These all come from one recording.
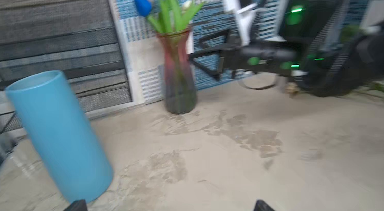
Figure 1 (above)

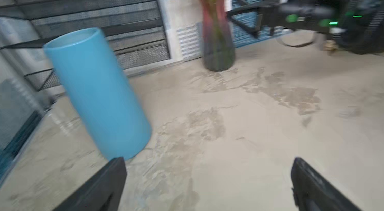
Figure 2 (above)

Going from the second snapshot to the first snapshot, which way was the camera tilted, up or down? Up
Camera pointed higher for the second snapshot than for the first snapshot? No
